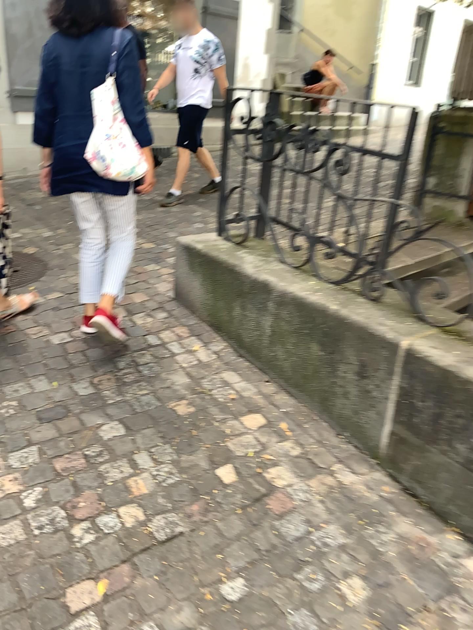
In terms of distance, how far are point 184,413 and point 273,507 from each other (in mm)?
593

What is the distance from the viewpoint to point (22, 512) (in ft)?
5.52

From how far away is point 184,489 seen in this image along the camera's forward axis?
1854mm

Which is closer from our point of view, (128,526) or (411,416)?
(128,526)

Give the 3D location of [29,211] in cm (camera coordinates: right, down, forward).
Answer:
(-175, -82, 446)

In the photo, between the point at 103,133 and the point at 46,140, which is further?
the point at 46,140

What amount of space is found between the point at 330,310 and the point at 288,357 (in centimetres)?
38

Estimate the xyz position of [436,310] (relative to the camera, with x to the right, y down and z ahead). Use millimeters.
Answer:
(788, 8, 2061)

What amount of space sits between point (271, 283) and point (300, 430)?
2.20 ft

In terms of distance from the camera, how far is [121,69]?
85.1 inches

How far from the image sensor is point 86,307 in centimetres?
257

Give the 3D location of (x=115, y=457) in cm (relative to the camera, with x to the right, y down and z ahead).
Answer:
(-45, 56, 195)

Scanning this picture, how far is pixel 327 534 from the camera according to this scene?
1750 mm

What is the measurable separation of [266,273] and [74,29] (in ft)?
4.35

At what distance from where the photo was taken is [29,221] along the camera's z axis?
4.25 meters

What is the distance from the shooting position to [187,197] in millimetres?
4973

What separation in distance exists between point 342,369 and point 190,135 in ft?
10.8

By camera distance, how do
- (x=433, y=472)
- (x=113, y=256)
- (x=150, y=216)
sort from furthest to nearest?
1. (x=150, y=216)
2. (x=113, y=256)
3. (x=433, y=472)

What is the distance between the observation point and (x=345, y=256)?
8.53 ft

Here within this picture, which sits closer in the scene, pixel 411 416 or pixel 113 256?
pixel 411 416

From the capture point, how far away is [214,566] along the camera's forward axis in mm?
1600

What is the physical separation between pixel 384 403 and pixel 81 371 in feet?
4.44

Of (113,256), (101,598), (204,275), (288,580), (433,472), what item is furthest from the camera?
(204,275)
